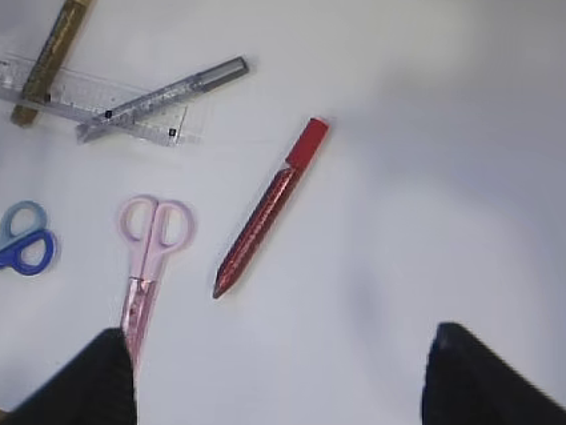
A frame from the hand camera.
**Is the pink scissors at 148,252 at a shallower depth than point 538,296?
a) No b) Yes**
a)

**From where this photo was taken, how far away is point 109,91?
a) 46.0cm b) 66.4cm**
a)

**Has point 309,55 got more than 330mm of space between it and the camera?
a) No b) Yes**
b)

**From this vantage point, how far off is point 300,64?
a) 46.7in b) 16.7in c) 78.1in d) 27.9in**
b)

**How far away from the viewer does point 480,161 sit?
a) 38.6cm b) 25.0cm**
a)

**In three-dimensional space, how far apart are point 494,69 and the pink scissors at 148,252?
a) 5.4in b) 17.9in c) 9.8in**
c)

